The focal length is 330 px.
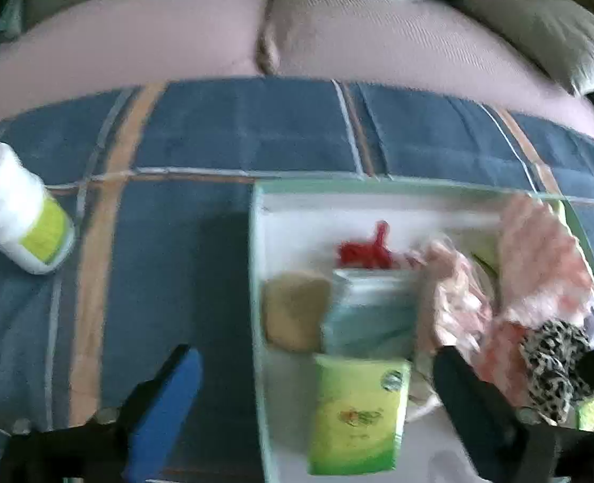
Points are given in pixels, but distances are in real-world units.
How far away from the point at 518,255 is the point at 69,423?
32.8 centimetres

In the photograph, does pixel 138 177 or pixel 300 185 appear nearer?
pixel 300 185

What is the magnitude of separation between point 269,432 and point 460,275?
13.5 centimetres

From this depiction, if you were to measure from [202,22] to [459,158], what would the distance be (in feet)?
1.439

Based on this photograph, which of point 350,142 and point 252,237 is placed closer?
point 252,237

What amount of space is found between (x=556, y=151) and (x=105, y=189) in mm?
503

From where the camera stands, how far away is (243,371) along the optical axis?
0.175 meters

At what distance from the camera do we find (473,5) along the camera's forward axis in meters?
0.530

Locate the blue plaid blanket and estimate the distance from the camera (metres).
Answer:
[188,130], 0.264 metres

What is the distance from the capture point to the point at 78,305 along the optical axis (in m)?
0.186

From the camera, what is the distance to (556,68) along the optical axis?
39.6 cm

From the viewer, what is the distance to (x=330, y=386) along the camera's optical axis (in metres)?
0.139

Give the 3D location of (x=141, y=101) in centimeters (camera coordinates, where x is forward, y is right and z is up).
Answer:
(29.1, -16.3, 14.7)

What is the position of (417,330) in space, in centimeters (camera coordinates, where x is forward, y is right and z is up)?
(15.3, 6.1, -4.5)

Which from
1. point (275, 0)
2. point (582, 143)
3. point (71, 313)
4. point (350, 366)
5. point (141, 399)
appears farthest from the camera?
point (275, 0)

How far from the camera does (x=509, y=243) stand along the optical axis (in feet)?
0.665

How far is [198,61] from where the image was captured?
36.6cm

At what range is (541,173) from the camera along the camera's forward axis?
286mm
